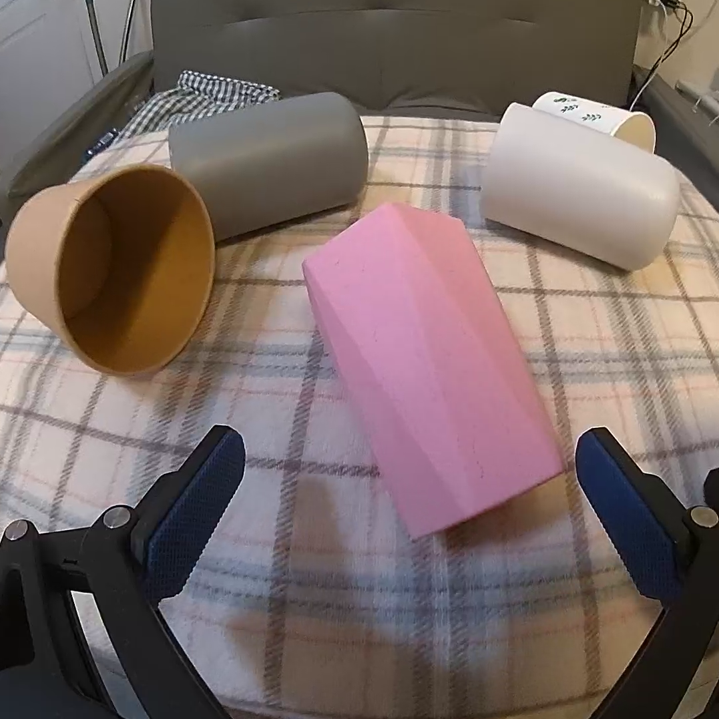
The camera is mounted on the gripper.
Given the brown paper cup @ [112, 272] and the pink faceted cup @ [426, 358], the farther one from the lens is the brown paper cup.
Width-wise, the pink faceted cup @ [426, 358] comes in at 0.053 m.
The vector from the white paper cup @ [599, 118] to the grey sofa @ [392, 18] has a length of 0.702 m.
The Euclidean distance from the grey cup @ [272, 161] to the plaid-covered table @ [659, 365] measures 0.218 m.
